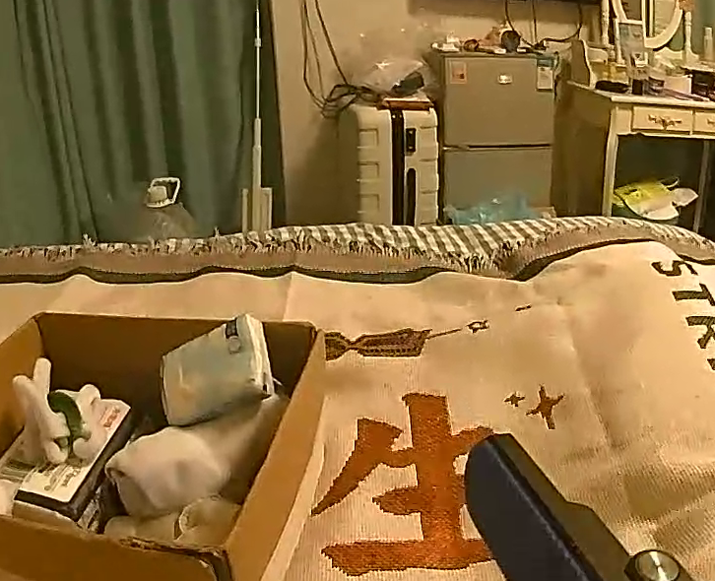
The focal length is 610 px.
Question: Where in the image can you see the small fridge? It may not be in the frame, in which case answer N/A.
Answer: (497,133)

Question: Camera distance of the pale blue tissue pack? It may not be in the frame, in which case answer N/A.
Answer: around 0.35 m

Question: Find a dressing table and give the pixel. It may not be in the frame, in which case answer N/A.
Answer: (675,128)

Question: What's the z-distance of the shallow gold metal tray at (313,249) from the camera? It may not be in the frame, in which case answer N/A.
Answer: N/A

